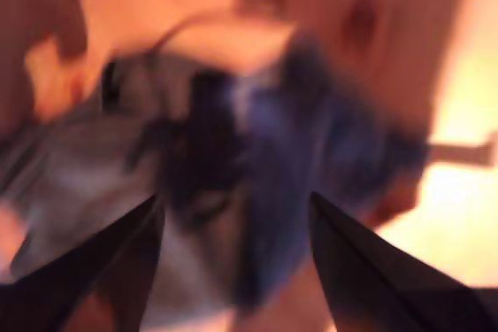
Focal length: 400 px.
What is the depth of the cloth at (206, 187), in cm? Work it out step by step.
Real span ≈ 17.3 cm
Edges: (116, 62), (278, 287)
Span in pixels = √((278 - 116)² + (287 - 62)²) = 277 px
Distance from the camera = focal length · real span / span in pixels = 400 · 17.3 / 277 = 25.0 cm
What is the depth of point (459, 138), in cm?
20.0
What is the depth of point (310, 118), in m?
0.23
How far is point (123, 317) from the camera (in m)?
0.10
